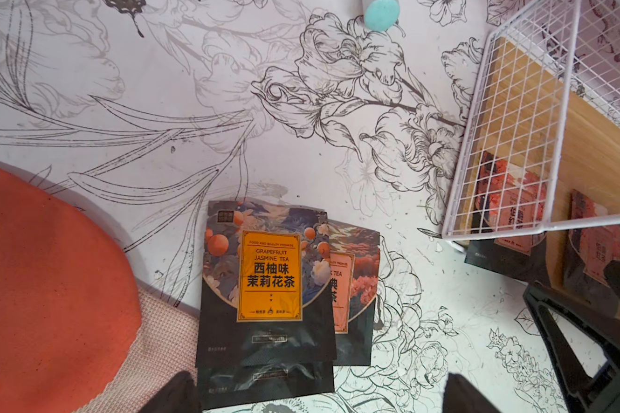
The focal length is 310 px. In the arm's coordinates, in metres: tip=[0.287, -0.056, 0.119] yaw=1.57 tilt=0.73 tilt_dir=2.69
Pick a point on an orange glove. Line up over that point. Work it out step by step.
Orange glove: pixel (15, 291)
Spot straight below the gripper: (266, 336)
Gap right in the picture ≈ -0.119 m
Gap up in the picture ≈ 0.025 m
Picture right, in the arm's axes = (cos(yaw), sin(yaw)) = (cos(1.57), sin(1.57)) = (0.001, 1.000)
Picture up, in the arm's axes = (-sin(yaw), cos(yaw)) = (-1.000, 0.001)
Move = gap right × picture right + gap up × picture up = -0.119 × (0.001, 1.000) + 0.025 × (-1.000, 0.001) = (-0.025, -0.119) m
Target = tip + move = (0.287, -0.056) + (-0.025, -0.119) = (0.262, -0.175) m
Length of the move = √((-0.025)² + (-0.119)²) = 0.122 m
Lined up before the move (within 0.02 m)? 0.122 ≥ 0.02, so no
